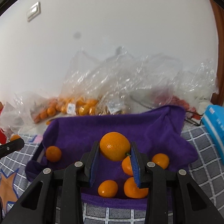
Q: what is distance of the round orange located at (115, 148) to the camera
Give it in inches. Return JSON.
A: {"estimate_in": 3.9}
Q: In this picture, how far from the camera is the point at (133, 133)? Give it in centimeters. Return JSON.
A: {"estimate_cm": 25.3}
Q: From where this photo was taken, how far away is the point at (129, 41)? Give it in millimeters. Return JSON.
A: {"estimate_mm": 298}
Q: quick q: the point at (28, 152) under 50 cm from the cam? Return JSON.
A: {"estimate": true}
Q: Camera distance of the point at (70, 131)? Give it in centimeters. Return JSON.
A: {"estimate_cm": 29.1}
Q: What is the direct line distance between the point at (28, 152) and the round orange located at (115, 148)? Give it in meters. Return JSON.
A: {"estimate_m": 0.329}
